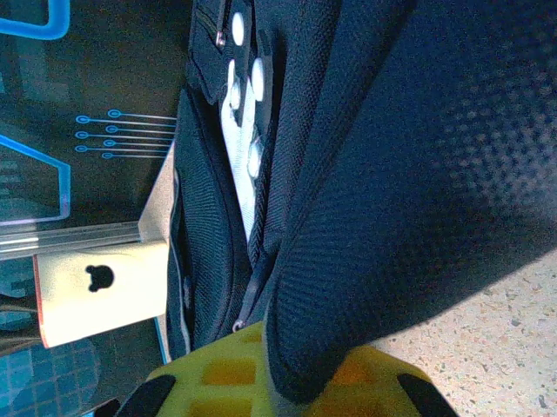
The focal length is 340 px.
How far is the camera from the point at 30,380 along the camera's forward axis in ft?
2.16

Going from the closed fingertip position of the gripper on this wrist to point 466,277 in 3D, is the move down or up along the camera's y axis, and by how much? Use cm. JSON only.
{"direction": "up", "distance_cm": 2.3}

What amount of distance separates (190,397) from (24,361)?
82.5 cm

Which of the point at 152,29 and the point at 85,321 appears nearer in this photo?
the point at 152,29

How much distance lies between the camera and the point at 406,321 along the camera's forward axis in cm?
6.2

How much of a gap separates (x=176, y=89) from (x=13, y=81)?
183 mm

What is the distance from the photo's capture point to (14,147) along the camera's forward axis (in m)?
0.48

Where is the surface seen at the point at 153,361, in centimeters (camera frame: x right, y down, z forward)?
(-28.9, 34.4, 77.4)

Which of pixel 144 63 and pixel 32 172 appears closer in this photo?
pixel 144 63

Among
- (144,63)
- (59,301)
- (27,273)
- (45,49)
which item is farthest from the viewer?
(27,273)

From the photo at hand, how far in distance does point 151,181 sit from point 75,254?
212mm

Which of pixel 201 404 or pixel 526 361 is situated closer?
pixel 201 404

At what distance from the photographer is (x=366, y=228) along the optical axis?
65mm

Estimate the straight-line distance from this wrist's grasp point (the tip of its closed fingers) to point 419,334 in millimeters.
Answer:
146

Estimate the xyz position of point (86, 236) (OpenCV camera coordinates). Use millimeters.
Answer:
(-445, 57, 780)

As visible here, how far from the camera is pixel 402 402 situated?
0.05 m

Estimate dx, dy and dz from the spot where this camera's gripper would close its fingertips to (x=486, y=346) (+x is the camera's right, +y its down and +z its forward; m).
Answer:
(0.104, 0.034, 0.080)

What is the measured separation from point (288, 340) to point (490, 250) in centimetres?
4.2

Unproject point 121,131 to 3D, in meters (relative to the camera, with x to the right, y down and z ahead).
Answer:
(-0.243, -0.123, 0.519)

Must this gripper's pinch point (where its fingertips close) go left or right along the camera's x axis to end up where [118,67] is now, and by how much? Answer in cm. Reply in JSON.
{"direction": "left", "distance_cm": 19.7}

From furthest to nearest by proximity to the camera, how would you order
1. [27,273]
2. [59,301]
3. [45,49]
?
[27,273] > [59,301] > [45,49]

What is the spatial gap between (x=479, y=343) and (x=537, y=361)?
1.00 inches

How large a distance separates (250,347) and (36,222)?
802mm

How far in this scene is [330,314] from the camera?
6.7 cm

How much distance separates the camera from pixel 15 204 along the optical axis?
617 millimetres

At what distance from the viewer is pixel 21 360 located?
66.5 cm

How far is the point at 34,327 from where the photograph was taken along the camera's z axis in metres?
0.55
